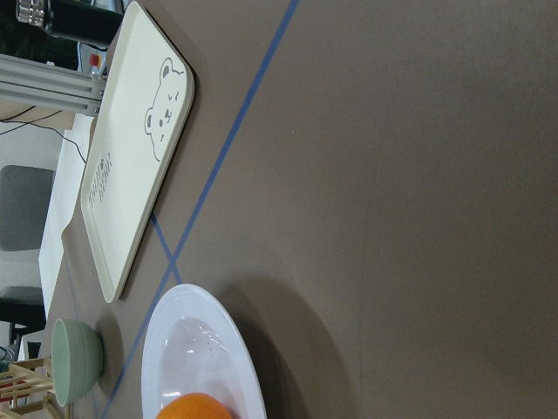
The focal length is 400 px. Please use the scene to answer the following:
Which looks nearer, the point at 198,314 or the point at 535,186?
the point at 535,186

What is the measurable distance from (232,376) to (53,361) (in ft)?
1.650

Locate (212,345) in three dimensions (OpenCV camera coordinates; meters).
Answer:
(-0.060, 0.123, 0.361)

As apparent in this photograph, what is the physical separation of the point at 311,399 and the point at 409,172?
17.0 centimetres

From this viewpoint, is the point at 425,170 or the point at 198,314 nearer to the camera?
the point at 425,170

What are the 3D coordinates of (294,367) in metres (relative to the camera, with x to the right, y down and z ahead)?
(0.011, 0.117, 0.295)

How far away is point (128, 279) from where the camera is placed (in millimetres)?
569

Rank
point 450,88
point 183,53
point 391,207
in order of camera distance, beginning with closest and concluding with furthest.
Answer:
point 450,88 → point 391,207 → point 183,53

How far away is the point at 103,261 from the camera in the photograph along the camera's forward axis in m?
0.644

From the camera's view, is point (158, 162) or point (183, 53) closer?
point (183, 53)

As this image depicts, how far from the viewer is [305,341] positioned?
0.287 meters

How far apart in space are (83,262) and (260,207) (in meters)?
0.568

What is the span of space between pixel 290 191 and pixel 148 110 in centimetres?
30.7

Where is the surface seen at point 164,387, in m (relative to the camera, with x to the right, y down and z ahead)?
(-0.116, 0.180, 0.405)

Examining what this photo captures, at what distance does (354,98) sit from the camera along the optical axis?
0.262 m

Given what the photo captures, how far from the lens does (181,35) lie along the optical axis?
465 millimetres

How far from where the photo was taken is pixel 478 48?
201mm

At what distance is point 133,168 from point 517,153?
0.490 meters

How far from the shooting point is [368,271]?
0.247m

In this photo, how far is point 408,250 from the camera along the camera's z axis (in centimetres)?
22.7

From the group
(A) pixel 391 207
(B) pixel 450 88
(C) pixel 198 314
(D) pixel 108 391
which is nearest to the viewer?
(B) pixel 450 88

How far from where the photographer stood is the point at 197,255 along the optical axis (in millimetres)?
415

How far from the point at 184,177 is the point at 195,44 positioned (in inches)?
5.72
